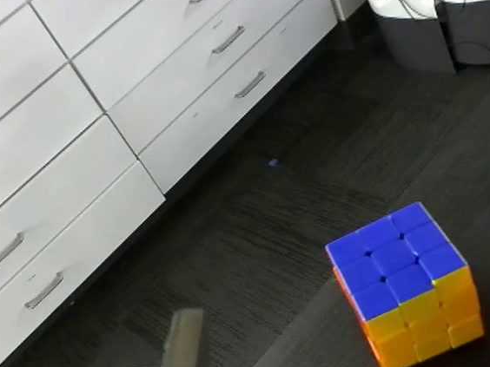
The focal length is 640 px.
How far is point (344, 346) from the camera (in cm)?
38.5
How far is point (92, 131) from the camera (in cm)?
164.0
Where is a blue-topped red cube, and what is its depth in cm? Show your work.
Location: (402, 270)
Edge pixels: (378, 220), (440, 352)
Size in the image = sqrt((440 - 378)**2 + (352 - 220)**2) = 146 px
True size ~ 8.0 cm
Depth = focal length * true size / size in the image = 640 * 8.0 / 146 = 35.1 cm
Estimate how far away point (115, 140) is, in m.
1.697
